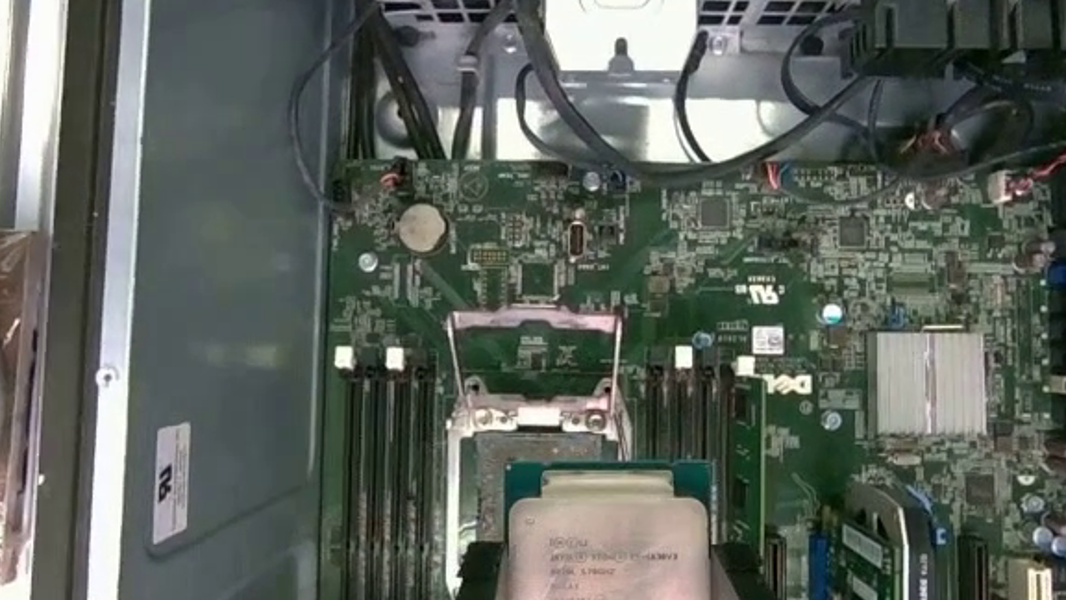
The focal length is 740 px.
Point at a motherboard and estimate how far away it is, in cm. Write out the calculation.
Pixel: (820, 347)
Opposite edges: (327, 390), (1058, 434)
Apparent size = √((1058 - 327)² + (434 - 390)²) = 732 px
Real size ≈ 30.5 cm
Depth = focal length × real size / apparent size = 740 × 30.5 / 732 = 30.8 cm
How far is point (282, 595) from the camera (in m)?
0.28
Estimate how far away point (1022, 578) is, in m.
0.29
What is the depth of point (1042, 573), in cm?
28.5
